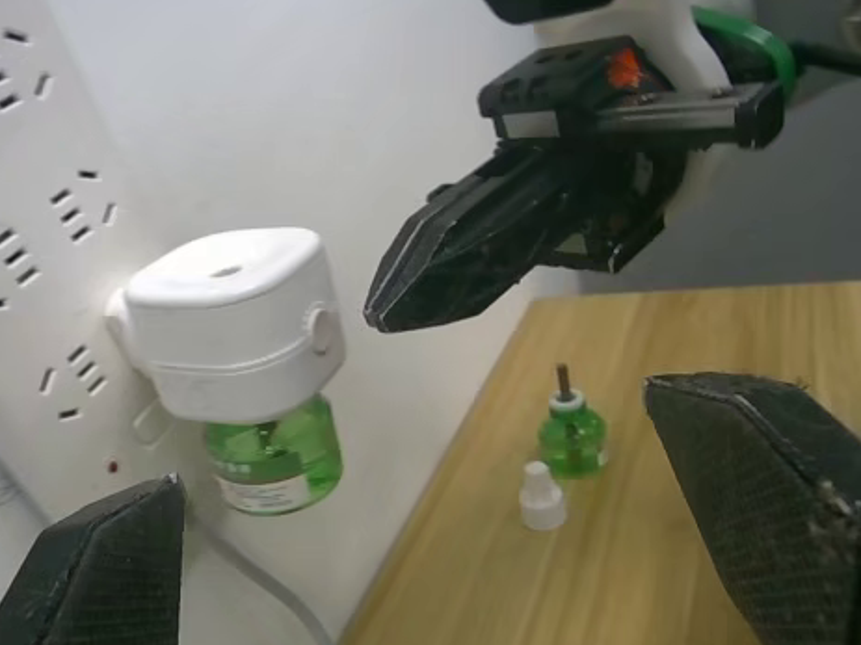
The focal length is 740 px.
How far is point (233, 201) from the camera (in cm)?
32.9
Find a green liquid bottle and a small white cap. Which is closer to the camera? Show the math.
Green liquid bottle: pixel (278, 467), depth ≈ 22.7 cm
Small white cap: pixel (543, 502), depth ≈ 43.5 cm
Comparison: 22.7 < 43.5
Answer: green liquid bottle
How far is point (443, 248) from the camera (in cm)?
18.9
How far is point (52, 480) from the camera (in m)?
0.23
